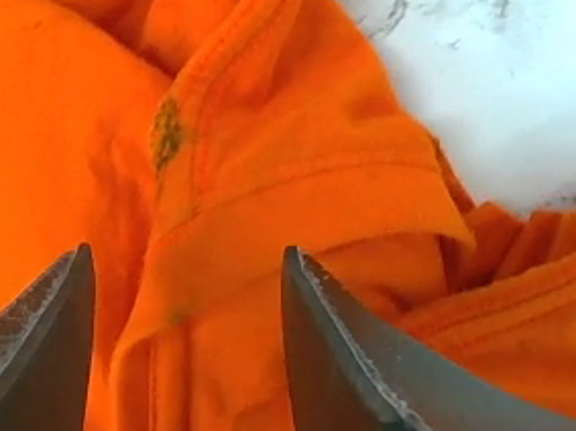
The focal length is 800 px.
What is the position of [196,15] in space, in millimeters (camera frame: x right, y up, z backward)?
(-21, 47, -182)

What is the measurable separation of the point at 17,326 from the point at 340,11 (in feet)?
0.38

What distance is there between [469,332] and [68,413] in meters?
0.10

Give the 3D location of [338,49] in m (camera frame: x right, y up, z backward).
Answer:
(0.012, 0.039, -0.188)

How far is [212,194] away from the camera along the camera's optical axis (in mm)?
170

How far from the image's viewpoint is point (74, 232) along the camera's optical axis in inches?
7.10

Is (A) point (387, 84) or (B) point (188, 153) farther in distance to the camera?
(A) point (387, 84)

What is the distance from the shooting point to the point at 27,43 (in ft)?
0.59

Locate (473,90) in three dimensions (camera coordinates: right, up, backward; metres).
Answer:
(0.046, 0.032, -0.205)

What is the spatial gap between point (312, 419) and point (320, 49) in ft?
0.31

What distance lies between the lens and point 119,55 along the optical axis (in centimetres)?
17.7

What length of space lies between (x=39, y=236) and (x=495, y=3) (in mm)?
125

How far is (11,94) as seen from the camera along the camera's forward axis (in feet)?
0.59

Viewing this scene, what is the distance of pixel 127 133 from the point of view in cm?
17.7

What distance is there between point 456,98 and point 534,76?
19mm

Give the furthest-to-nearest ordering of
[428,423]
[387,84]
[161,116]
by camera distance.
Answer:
[387,84] → [161,116] → [428,423]

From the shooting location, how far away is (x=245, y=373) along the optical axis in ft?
0.60

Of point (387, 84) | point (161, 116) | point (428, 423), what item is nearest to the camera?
point (428, 423)

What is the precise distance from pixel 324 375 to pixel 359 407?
2.2cm

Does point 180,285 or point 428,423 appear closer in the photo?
point 428,423

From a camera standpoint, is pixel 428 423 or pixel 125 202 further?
pixel 125 202

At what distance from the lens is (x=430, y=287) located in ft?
0.61

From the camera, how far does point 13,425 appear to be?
86mm
